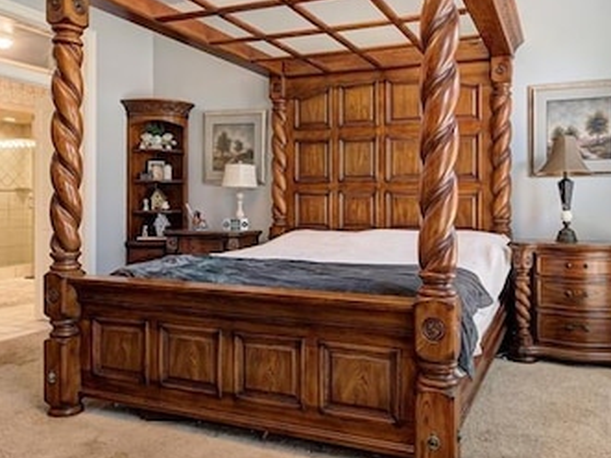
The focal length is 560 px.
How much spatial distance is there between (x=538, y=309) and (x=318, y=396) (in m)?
2.18

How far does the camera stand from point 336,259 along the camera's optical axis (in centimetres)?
382

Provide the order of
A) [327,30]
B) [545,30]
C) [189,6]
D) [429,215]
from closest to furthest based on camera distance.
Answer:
[429,215], [327,30], [545,30], [189,6]

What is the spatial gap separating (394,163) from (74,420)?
3.10 metres

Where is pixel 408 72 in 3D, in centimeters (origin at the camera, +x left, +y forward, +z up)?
(-90, 473, 135)

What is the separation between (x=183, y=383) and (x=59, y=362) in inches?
27.6

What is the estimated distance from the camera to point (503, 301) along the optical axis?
13.0ft

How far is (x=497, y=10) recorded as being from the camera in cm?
316

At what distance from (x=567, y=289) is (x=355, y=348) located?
2186 mm

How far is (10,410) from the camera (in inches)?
124

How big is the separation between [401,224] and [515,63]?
5.35 ft

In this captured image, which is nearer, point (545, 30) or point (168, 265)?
point (168, 265)

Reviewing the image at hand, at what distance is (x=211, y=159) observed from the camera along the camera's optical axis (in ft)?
19.0

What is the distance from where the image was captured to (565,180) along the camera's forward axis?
13.2ft

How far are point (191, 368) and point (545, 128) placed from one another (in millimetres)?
3312

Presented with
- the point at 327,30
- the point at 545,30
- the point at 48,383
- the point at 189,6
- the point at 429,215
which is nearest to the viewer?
the point at 429,215

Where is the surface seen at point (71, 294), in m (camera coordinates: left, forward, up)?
(1.20, 2.99, -0.33)

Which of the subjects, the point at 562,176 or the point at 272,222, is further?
the point at 272,222

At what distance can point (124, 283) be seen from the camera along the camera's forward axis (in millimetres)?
2874

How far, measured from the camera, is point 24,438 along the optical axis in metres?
2.78

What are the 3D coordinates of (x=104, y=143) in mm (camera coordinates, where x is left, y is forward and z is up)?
(1962, 5623, 852)

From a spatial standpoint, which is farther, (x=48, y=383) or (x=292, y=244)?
(x=292, y=244)

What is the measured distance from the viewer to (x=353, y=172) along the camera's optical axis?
16.3 feet
